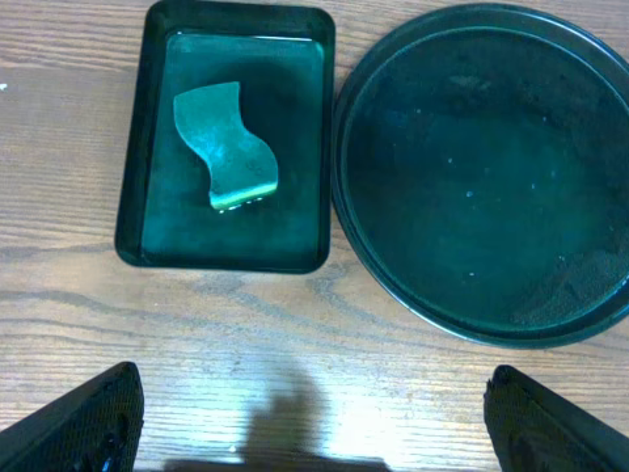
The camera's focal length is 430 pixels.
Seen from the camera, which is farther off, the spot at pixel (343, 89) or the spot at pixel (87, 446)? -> spot at pixel (343, 89)
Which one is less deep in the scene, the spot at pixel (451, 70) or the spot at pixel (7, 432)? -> spot at pixel (7, 432)
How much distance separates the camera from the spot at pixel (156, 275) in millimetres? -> 398
